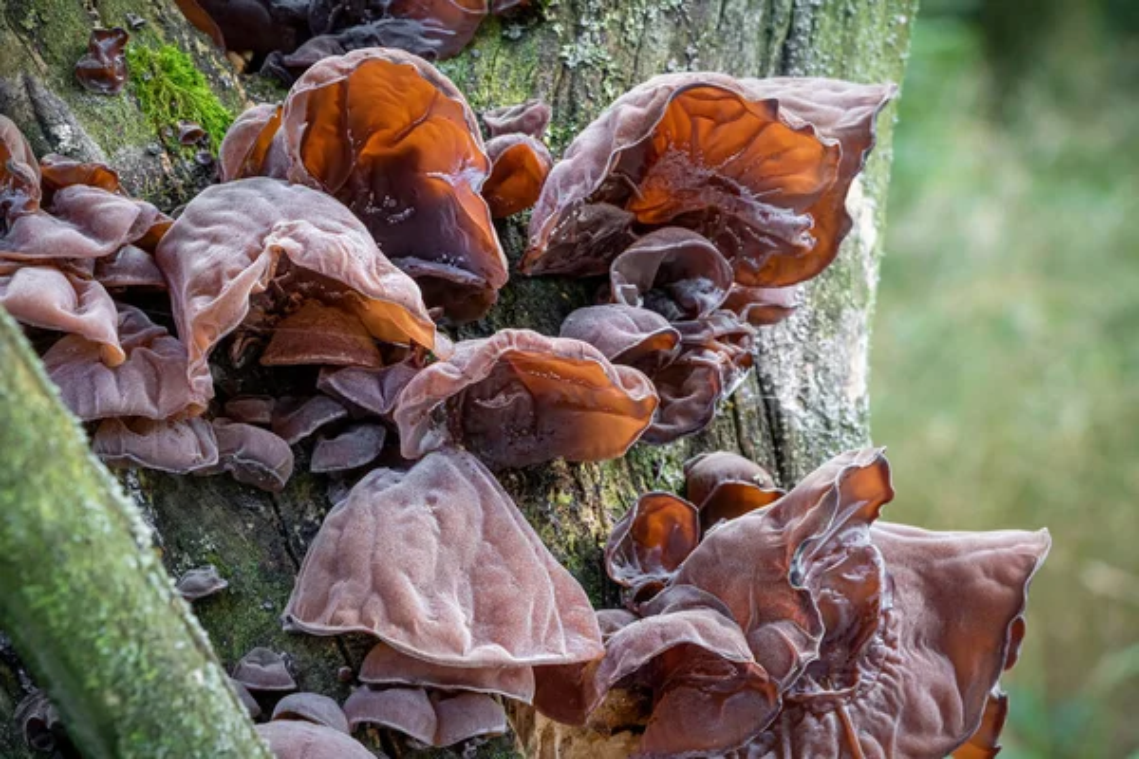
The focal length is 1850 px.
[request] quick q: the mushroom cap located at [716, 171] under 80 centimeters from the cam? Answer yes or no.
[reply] Yes
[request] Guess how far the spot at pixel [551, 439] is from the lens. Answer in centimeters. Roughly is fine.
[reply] About 34 centimeters from the camera.
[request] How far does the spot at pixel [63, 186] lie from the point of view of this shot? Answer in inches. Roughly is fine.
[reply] Approximately 13 inches.
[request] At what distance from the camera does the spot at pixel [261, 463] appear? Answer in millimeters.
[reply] The camera is 320 millimeters from the spot at pixel [261, 463].
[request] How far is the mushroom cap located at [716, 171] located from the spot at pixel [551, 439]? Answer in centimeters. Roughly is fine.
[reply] Roughly 6 centimeters.
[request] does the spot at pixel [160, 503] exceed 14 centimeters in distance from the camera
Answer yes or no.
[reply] Yes
